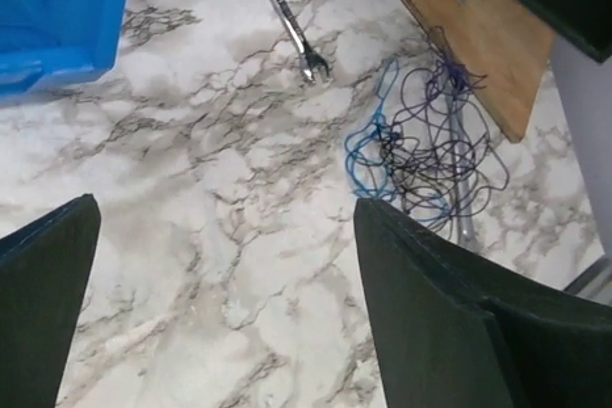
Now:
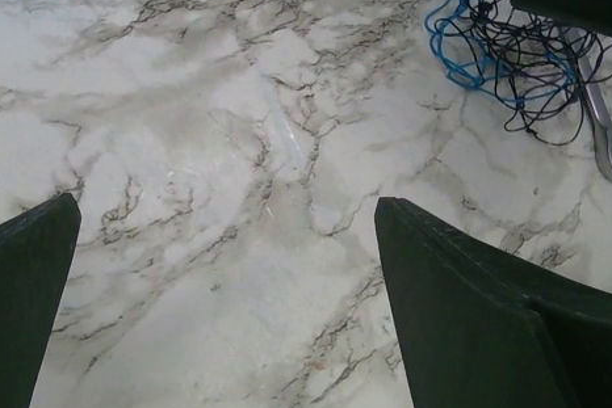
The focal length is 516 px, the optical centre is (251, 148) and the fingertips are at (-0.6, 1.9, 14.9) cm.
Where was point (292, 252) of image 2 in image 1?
[206, 343]
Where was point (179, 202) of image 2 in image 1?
[123, 302]
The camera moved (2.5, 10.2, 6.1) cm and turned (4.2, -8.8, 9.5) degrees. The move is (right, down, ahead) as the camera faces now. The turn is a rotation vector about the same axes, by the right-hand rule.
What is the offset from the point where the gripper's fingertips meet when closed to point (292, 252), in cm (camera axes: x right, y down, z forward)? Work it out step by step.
Same point in image 1: (206, 343)
Lens distortion: small
Corrected for the turn = (206, 343) rotated by (-4.2, 8.8, -9.5) degrees = (322, 386)
Disparity in y = 386 - 252 = 134 px
Pixels from centre = 386 - 148 = 238 px
Depth = (focal length * move down - pixels from centre * move ahead) / disparity = (516 * 10.2 - 238 * 6.1) / 134 = (5263.2 - 1451.8) / 134 = 3811.4 / 134 = 28.4 cm
Right of the camera = (x - centre x) * depth / focal length = (292 - 251) * 28.4 / 516 = 2.3 cm
Down from the camera = (y - centre y) * depth / focal length = (252 - 148) * 28.4 / 516 = 5.7 cm
From the fingertips = (right, down, depth) - fingertips = (2.3, 5.7, 28.4) - (-0.6, 1.9, 14.9) = (2.9, 3.8, 13.5) cm
If I closed now, would that point be between the fingertips? no
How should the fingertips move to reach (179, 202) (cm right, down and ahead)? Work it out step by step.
Same point in image 1: (123, 302)
Lens distortion: small
Corrected for the turn = (123, 302) rotated by (-4.2, 8.8, -9.5) degrees = (232, 353)
Disparity in y = 353 - 202 = 151 px
Pixels from centre = 353 - 148 = 205 px
Depth = (focal length * move down - pixels from centre * move ahead) / disparity = (516 * 10.2 - 205 * 6.1) / 151 = (5263.2 - 1250.5) / 151 = 4012.7 / 151 = 26.6 cm
Right of the camera = (x - centre x) * depth / focal length = (179 - 251) * 26.6 / 516 = -3.7 cm
Down from the camera = (y - centre y) * depth / focal length = (202 - 148) * 26.6 / 516 = 2.8 cm
From the fingertips = (right, down, depth) - fingertips = (-3.7, 2.8, 26.6) - (-0.6, 1.9, 14.9) = (-3.1, 0.9, 11.7) cm
If I closed now, would that point be between the fingertips? no
